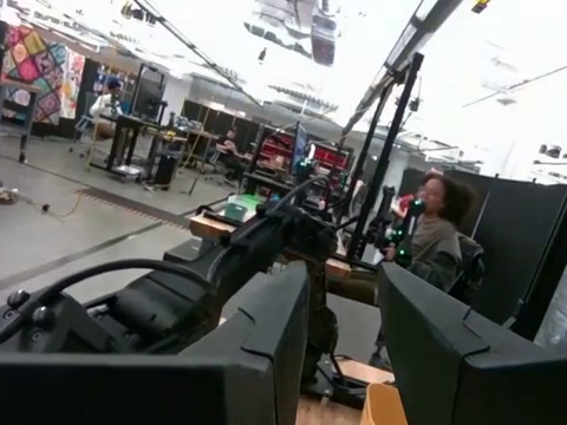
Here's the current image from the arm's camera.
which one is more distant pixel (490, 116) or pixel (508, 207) Pixel (490, 116).
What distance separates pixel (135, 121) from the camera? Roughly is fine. 5.7 m.
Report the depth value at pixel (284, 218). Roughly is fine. 0.5 m.
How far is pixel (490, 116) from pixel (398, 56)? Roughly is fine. 2.8 m.
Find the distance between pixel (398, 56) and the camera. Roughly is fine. 2.9 m.
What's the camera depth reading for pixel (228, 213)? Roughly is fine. 2.1 m.
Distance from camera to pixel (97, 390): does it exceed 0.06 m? No.
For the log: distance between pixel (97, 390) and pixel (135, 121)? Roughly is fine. 6.2 m.
